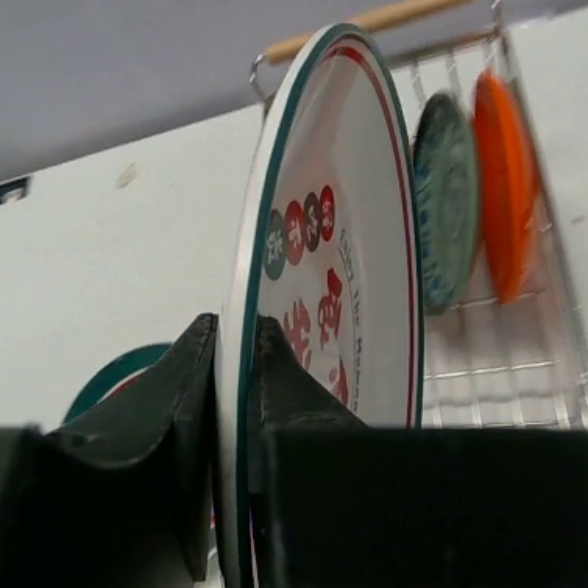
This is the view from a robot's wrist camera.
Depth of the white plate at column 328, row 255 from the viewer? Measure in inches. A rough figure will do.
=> 8in
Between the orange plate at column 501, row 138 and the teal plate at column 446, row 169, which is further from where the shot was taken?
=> The teal plate
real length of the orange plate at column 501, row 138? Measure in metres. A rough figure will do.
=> 0.13m
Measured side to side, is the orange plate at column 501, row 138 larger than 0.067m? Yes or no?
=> No
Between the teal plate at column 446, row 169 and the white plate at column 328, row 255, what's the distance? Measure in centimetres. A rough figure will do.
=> 26cm
